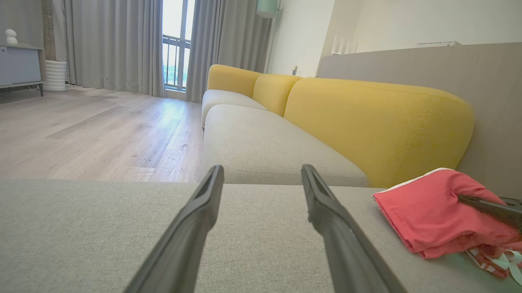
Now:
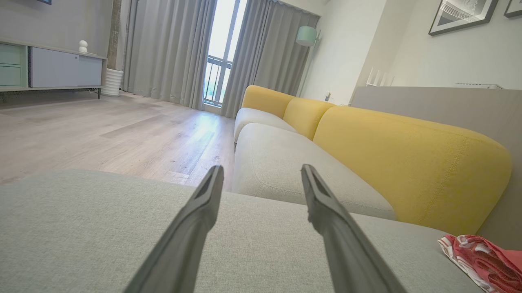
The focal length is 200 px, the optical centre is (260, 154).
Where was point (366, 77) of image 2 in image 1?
[330, 46]
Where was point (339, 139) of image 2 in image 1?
[309, 112]
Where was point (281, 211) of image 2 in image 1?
[247, 197]
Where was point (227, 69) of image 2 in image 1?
[186, 49]
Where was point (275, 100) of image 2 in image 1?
[242, 79]
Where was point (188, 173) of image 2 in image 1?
[153, 166]
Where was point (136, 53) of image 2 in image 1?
[78, 39]
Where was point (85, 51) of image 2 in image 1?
[14, 42]
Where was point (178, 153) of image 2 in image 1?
[141, 146]
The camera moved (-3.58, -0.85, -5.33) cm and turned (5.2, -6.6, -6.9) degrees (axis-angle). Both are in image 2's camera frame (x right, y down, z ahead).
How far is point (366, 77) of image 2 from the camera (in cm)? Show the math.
In image 1: (330, 46)
Lens distortion: small
With the camera's turn undone = (330, 46) rotated by (-5.2, 6.6, 6.9) degrees = (365, 74)
Shift in y = 74 − 77 = -3 px, too small to triangulate
Depth by eye ≈ 180.0 cm
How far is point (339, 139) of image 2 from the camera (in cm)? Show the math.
In image 1: (309, 112)
Lens distortion: small
With the camera's turn undone = (309, 112) rotated by (-5.2, 6.6, 6.9) degrees = (337, 137)
Shift in x = 337 − 339 = -2 px, too small to triangulate
Depth by eye ≈ 130.4 cm
